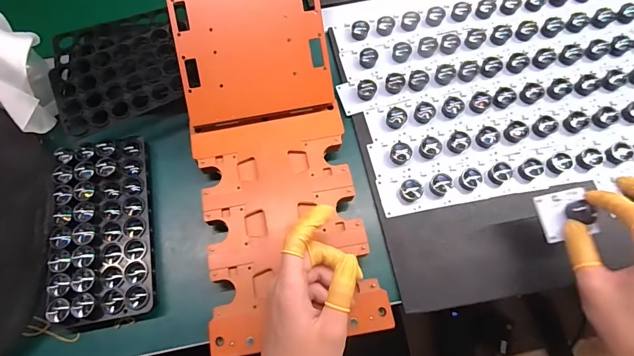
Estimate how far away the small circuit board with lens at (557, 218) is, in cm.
35.5
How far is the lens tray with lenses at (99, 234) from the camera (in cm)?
40.7
